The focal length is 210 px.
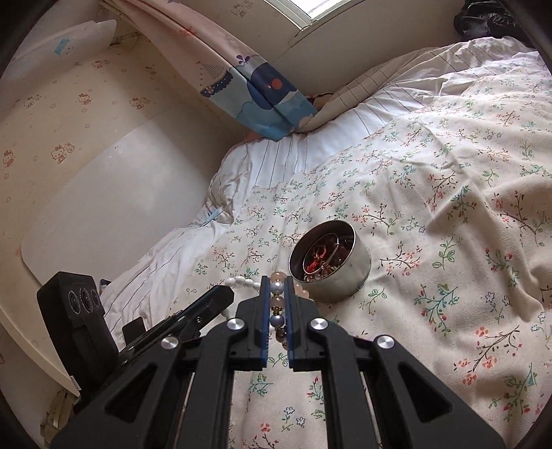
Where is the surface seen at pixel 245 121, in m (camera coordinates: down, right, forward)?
(-0.535, -0.152, 0.920)

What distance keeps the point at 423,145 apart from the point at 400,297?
0.276 metres

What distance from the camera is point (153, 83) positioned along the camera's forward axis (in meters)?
0.926

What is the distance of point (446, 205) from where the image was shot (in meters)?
0.176

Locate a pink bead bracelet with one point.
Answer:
(276,304)

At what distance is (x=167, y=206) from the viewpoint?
2.815 feet

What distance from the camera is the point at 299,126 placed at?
0.883 m

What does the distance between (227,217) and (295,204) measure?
303mm

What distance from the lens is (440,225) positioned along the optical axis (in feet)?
0.607

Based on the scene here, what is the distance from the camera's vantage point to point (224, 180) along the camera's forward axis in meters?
0.861

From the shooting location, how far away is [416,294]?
16.8 centimetres

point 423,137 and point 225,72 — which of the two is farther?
point 225,72

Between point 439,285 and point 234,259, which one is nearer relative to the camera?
point 439,285

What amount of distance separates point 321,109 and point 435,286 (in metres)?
0.882

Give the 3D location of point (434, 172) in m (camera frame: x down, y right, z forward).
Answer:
(-0.078, 0.203, 0.212)

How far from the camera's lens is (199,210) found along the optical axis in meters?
0.959

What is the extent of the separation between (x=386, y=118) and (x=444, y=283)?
1.681ft

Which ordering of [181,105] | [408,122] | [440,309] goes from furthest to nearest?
[181,105], [408,122], [440,309]
